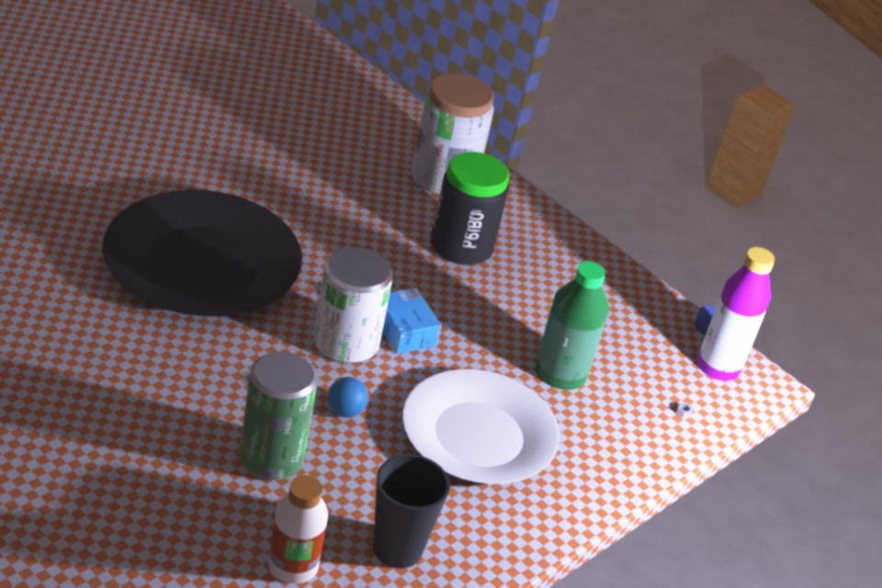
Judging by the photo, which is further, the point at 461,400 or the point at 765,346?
the point at 765,346

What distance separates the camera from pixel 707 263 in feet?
11.554

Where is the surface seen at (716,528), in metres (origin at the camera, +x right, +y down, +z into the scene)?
(0.505, 0.431, 2.909)

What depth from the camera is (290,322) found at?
69.92 inches

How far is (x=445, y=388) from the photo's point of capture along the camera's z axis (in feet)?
5.642

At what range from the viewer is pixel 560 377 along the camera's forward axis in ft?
5.764

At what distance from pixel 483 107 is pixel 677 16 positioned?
2.557 m

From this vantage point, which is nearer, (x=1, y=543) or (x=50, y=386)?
(x=1, y=543)

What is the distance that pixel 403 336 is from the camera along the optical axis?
1752 millimetres

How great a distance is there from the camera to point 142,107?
204.1 centimetres

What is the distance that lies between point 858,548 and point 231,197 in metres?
1.570

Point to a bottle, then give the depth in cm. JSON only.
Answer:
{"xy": [573, 329], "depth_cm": 171.2}

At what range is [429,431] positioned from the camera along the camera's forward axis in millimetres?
1672

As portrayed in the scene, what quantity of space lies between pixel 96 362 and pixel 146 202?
25.9cm

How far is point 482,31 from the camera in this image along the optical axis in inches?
117.97

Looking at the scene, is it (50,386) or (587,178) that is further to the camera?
(587,178)

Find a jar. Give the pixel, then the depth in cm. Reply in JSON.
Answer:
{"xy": [469, 208], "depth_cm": 184.5}

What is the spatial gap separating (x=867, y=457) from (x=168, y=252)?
1.779m

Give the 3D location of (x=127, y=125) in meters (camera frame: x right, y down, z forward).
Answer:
(-0.397, -0.213, 2.005)
